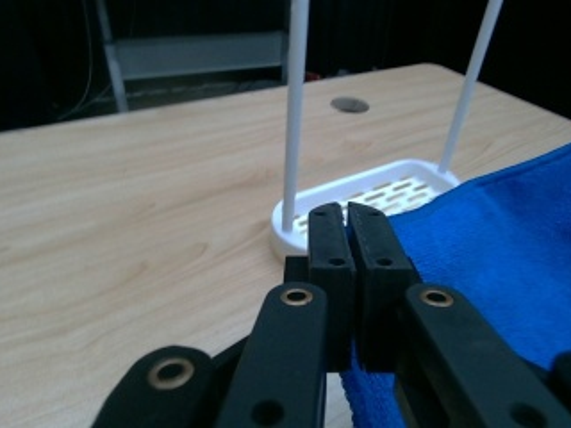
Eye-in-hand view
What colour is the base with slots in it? The slotted base is white.
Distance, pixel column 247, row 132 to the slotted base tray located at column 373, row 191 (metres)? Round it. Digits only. 0.17
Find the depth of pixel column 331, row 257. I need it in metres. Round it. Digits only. 0.08
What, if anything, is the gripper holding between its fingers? Nothing visible; the fingers appear closed.
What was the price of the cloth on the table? Cannot be determined from the photo.
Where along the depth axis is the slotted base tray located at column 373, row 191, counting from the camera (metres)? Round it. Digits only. 0.32
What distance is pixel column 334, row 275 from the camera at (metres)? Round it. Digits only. 0.08
